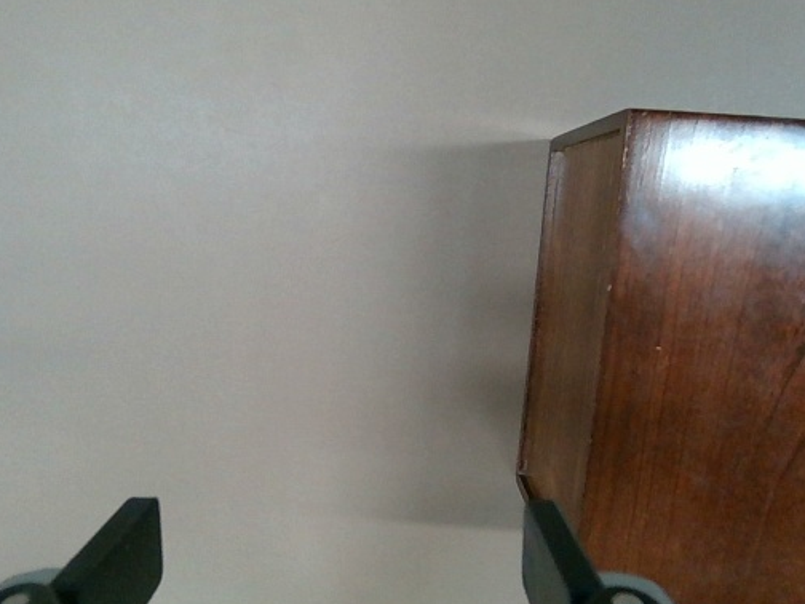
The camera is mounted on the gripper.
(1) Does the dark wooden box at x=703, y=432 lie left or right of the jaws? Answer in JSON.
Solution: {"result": "right"}
